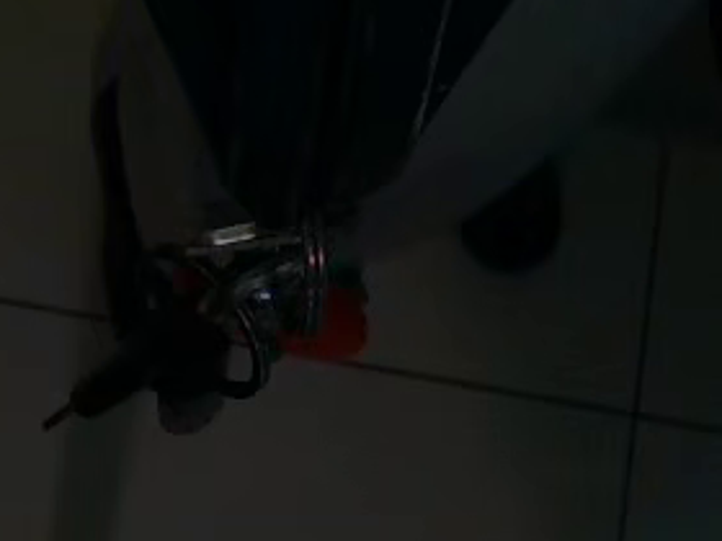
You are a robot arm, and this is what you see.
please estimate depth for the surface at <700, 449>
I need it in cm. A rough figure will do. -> 70
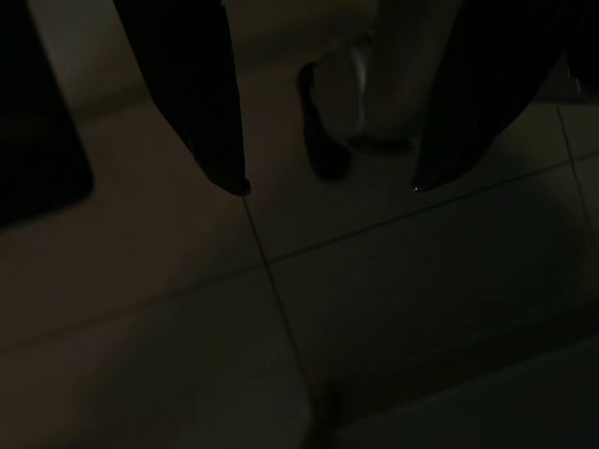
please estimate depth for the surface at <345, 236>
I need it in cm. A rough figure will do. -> 62
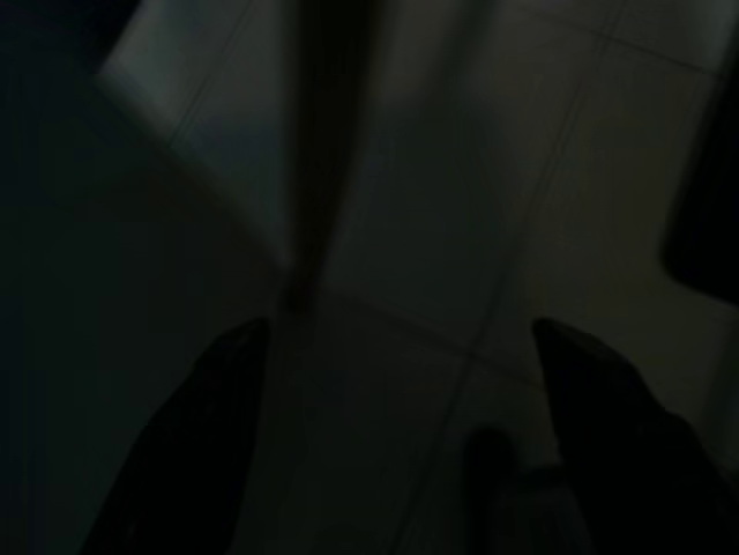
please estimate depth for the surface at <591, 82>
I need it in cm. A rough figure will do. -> 73
